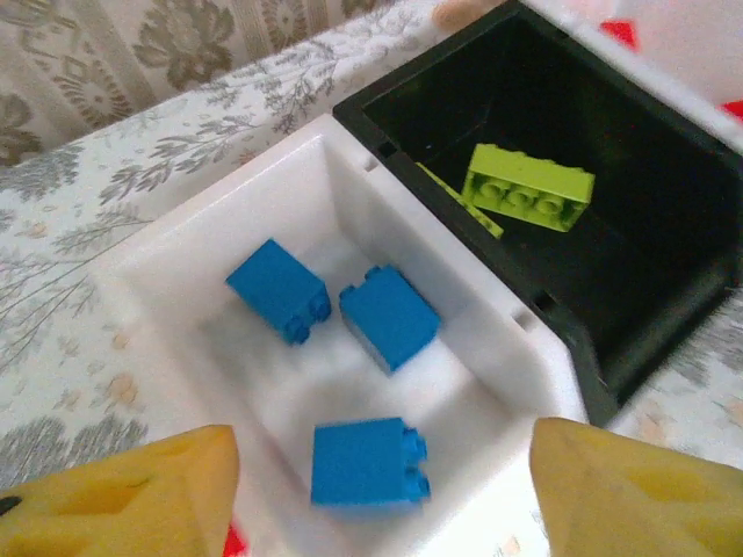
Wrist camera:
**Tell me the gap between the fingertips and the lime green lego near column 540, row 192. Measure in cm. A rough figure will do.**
19 centimeters.

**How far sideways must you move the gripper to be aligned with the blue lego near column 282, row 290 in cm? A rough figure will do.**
Left 5 centimeters.

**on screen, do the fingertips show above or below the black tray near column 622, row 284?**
Below.

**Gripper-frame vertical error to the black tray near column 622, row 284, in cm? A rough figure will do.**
Down 4 centimeters.

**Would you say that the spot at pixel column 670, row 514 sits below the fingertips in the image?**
Yes.

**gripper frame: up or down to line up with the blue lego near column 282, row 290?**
Down.

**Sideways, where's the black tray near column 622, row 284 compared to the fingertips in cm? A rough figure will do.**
Right 13 centimeters.

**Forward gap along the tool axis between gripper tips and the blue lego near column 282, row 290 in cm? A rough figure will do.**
12 centimeters.

